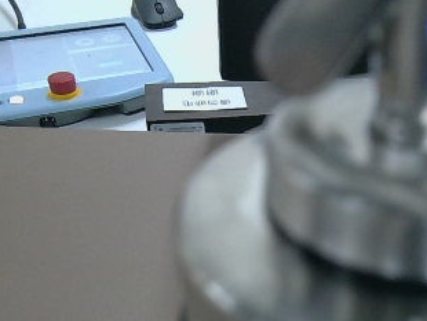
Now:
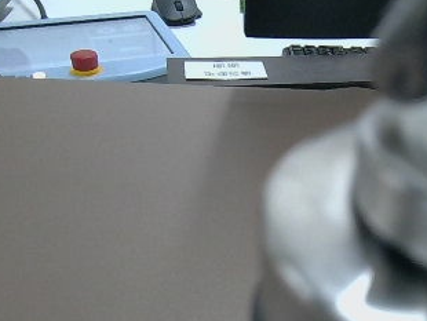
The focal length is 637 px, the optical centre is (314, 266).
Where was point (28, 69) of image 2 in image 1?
[5, 92]
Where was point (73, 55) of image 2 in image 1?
[50, 78]
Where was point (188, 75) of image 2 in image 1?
[166, 106]
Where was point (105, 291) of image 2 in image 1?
out of view
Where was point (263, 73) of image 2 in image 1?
[243, 102]
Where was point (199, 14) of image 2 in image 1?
[180, 15]
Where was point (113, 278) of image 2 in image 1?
out of view
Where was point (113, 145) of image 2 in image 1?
[88, 210]
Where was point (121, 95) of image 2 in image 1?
[97, 146]
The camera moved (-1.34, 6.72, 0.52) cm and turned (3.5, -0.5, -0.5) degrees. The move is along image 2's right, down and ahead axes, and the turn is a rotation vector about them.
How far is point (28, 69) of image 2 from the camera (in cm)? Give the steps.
In image 1: (5, 92)
Lens distortion: small
Without the rotation = (5, 92) rotated by (-3.5, 0.5, 0.5) degrees = (18, 131)
Parallax in y = 131 - 69 = 62 px
Pixels from centre = 131 - 266 = -135 px
Depth = (focal length · move down - pixels from centre · move ahead) / parallax = (637 · 6.72 - (-135) · 0.52) / 62 = (4280.64 - (-70.2)) / 62 = 4350.84 / 62 = 70.2 cm
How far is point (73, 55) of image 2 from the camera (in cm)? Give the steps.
In image 1: (50, 78)
Lens distortion: small
Without the rotation = (50, 78) rotated by (-3.5, 0.5, 0.5) degrees = (62, 118)
Parallax in y = 118 - 55 = 63 px
Pixels from centre = 118 - 266 = -148 px
Depth = (focal length · move down - pixels from centre · move ahead) / parallax = (637 · 6.72 - (-148) · 0.52) / 63 = (4280.64 - (-76.96)) / 63 = 4357.6 / 63 = 69.2 cm
